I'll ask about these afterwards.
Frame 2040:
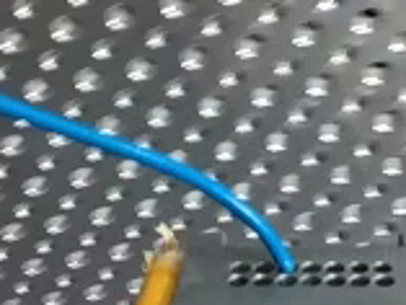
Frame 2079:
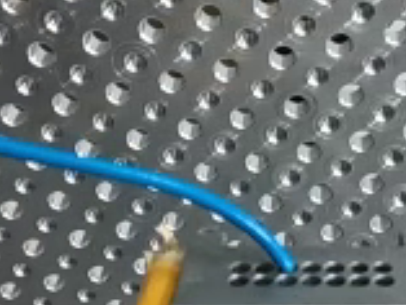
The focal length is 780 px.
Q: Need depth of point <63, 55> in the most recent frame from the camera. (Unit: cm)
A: about 28cm
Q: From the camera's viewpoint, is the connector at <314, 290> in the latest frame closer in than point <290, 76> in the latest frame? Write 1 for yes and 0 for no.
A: 1
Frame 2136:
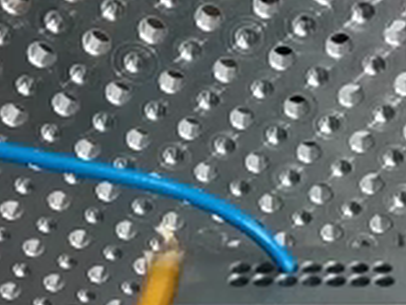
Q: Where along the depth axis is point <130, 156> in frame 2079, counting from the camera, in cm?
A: about 30cm
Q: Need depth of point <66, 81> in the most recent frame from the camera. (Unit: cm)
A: about 28cm
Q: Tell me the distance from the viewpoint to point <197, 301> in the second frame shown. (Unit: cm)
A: about 11cm
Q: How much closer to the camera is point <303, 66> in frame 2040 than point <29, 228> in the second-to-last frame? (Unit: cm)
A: 6cm
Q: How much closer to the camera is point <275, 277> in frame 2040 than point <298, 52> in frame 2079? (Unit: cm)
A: 15cm
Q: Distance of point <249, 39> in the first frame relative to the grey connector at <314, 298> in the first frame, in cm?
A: about 17cm
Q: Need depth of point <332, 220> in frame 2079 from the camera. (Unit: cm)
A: about 30cm
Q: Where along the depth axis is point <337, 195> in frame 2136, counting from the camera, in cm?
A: about 30cm
